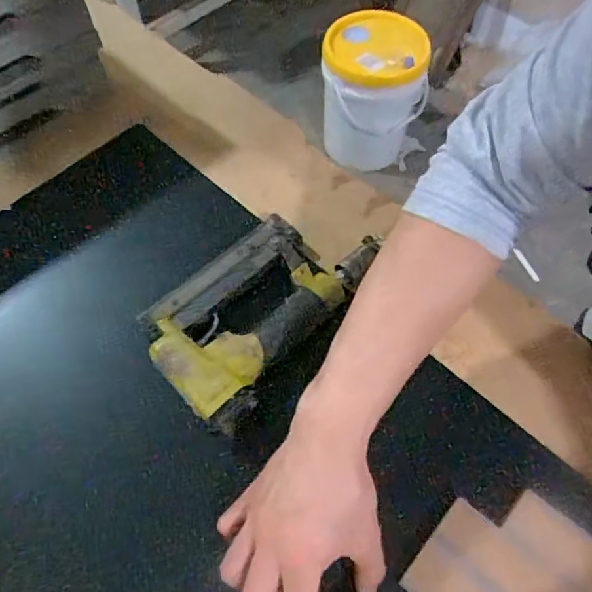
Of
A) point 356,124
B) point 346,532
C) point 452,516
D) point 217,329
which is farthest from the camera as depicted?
point 356,124

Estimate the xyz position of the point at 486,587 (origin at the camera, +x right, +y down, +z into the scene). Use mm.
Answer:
(139, 214, 378)

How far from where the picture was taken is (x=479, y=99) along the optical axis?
0.349 metres

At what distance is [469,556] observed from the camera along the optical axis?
1.276 ft

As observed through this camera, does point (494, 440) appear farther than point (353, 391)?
Yes

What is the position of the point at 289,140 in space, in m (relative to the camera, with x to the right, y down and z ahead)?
(-0.007, -0.186, 0.617)

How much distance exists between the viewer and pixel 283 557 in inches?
13.93

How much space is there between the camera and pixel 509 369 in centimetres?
48.6

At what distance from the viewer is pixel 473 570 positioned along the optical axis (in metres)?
0.384

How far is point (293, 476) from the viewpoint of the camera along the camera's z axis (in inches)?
14.27

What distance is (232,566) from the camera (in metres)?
0.363

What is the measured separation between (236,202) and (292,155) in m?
0.098

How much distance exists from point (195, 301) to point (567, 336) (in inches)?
14.07

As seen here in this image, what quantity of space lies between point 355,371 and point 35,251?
0.353 meters

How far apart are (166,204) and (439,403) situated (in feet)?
1.098

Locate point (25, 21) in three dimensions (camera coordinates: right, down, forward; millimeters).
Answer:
(-270, -273, 516)

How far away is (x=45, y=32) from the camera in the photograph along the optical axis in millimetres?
535

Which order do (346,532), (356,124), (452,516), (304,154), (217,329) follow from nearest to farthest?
(346,532) < (452,516) < (217,329) < (304,154) < (356,124)

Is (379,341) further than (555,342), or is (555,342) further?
(555,342)

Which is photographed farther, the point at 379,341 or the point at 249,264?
the point at 249,264

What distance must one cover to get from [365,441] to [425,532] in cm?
9.9

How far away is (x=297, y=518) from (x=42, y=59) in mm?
522

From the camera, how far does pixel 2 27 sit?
50.5 cm
